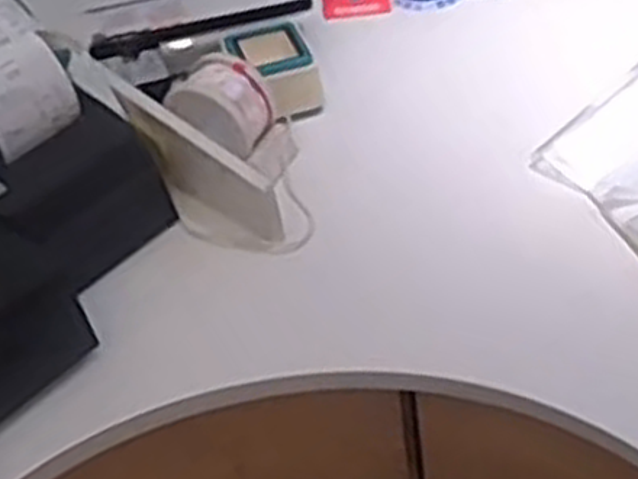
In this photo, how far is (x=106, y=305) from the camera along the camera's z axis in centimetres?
98.9

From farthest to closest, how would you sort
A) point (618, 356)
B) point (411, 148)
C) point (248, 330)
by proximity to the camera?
point (411, 148) > point (248, 330) > point (618, 356)

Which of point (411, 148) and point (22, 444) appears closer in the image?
point (22, 444)

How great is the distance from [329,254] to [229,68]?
0.20m

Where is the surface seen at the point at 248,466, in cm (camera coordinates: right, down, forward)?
(-7.0, 22.7, 103.6)

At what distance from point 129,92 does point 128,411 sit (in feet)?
1.05

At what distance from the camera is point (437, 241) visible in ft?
3.25

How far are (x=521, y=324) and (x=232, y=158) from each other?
30.6cm

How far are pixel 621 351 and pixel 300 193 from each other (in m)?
0.37

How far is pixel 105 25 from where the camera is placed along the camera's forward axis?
1.32 metres

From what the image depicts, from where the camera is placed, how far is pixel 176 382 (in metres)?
0.93

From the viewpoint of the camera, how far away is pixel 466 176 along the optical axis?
1.04m

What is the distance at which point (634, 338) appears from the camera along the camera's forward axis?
0.86 meters

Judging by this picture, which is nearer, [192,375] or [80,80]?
[192,375]

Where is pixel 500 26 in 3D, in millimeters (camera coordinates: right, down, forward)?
(208, -240, 1193)

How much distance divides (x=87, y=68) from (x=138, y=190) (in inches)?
5.13

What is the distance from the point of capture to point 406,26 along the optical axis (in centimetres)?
122.1

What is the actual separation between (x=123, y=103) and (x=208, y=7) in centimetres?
28.6

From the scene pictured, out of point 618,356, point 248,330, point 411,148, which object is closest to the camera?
point 618,356

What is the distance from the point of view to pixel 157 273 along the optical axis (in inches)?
39.70

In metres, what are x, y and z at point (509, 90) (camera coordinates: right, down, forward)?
(0.205, -0.159, 1.115)

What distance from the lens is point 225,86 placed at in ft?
3.41
